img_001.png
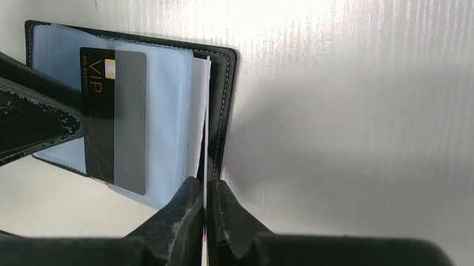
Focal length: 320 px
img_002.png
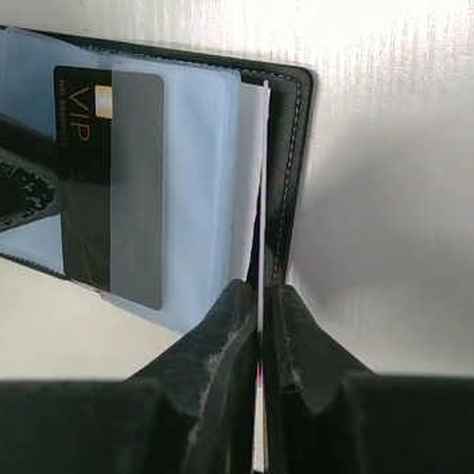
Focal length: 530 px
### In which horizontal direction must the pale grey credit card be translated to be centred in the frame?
right

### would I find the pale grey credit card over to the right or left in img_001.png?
left

